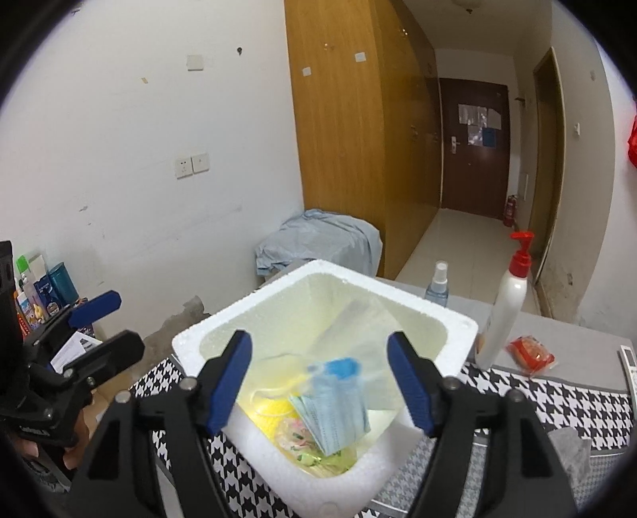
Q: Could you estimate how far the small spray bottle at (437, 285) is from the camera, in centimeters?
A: 30.9 cm
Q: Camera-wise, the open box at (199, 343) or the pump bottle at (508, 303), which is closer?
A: The open box
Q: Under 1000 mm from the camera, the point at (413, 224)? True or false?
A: False
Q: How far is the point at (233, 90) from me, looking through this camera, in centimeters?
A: 93.8 cm
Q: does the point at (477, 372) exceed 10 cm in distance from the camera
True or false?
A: True
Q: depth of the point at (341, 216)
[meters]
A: 1.466 m
